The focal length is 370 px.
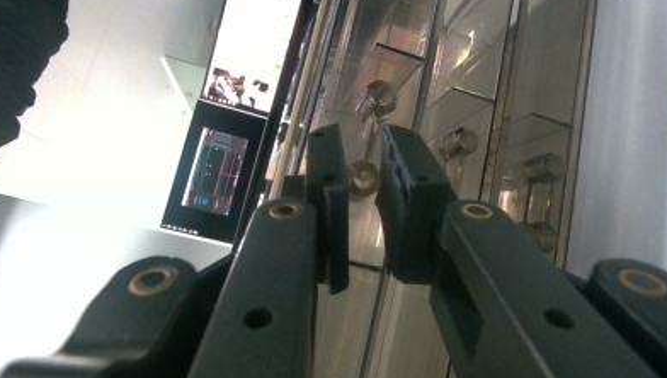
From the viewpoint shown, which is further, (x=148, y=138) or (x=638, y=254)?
(x=148, y=138)

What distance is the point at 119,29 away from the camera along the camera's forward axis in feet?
8.83

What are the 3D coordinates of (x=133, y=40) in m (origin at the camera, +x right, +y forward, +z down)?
(-1.505, 2.781, -1.122)

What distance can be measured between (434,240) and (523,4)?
115 mm

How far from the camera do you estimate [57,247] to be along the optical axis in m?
1.83

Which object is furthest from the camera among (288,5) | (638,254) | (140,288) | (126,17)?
(126,17)

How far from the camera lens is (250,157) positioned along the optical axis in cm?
145.4

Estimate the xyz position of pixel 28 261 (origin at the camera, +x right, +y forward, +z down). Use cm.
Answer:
(-150.6, 181.0, 35.7)

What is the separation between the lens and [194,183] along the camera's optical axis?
142.0 centimetres

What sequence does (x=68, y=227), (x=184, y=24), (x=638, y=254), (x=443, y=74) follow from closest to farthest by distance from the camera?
(x=638, y=254) < (x=443, y=74) < (x=68, y=227) < (x=184, y=24)

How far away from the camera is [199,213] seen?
1.42 meters

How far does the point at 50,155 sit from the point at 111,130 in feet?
1.46

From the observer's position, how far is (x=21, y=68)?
1.18 metres

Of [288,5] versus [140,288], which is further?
[288,5]

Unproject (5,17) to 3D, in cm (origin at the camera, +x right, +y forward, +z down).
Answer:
(-99.7, 113.0, -52.1)

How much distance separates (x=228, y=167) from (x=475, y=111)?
1.38 meters

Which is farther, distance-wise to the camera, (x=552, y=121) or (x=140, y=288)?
(x=552, y=121)

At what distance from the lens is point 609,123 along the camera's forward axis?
0.13 metres

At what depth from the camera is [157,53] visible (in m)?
2.94

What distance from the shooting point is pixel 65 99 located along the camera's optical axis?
2.40 metres

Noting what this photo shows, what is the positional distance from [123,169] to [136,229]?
113.2cm

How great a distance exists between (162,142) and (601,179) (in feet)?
10.64
